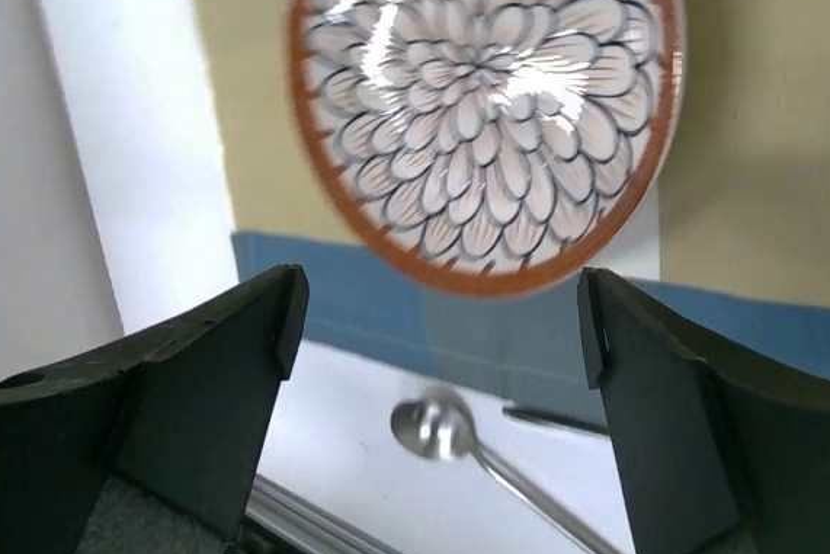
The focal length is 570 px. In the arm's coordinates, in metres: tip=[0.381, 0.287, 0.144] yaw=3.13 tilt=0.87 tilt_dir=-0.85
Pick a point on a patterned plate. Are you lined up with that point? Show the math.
Patterned plate: pixel (489, 31)
Going straight down, the gripper lands at: (605, 205)
Gap right in the picture ≈ -0.072 m
Gap up in the picture ≈ 0.067 m
Picture right, in the arm's axes = (cos(yaw), sin(yaw)) = (cos(3.13), sin(3.13)) = (-1.000, 0.012)
Picture up, in the arm's axes = (-sin(yaw), cos(yaw)) = (-0.012, -1.000)
Move = gap right × picture right + gap up × picture up = -0.072 × (-1.000, 0.012) + 0.067 × (-0.012, -1.000) = (0.071, -0.068) m
Goal = tip + move = (0.381, 0.287) + (0.071, -0.068) = (0.452, 0.219) m
Distance to move = √(0.071² + (-0.068)²) = 0.098 m
Lined up (within 0.02 m)? 0.098 ≥ 0.02, so no
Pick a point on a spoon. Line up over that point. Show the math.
Spoon: pixel (435, 426)
Going straight down, the gripper lands at: (605, 205)
Gap right in the picture ≈ -0.105 m
Gap up in the picture ≈ -0.158 m
Picture right, in the arm's axes = (cos(yaw), sin(yaw)) = (cos(3.13), sin(3.13)) = (-1.000, 0.012)
Picture up, in the arm's axes = (-sin(yaw), cos(yaw)) = (-0.012, -1.000)
Move = gap right × picture right + gap up × picture up = -0.105 × (-1.000, 0.012) + (-0.158) × (-0.012, -1.000) = (0.107, 0.157) m
Goal = tip + move = (0.381, 0.287) + (0.107, 0.157) = (0.488, 0.444) m
Distance to move = √(0.107² + 0.157²) = 0.190 m
Lined up before moving (within 0.02 m)? 0.190 ≥ 0.02, so no
